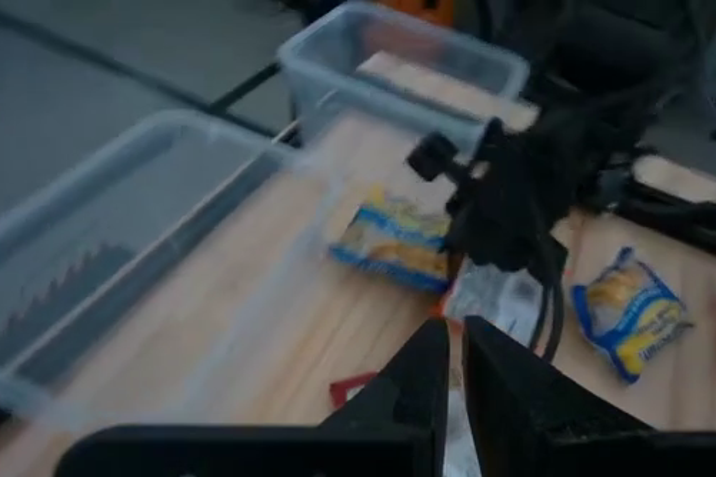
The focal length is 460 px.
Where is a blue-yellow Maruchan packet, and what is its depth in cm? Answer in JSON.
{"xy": [633, 319], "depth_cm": 48.7}
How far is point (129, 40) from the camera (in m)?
2.236
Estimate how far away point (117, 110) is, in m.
1.906
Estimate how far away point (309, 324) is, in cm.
46.0
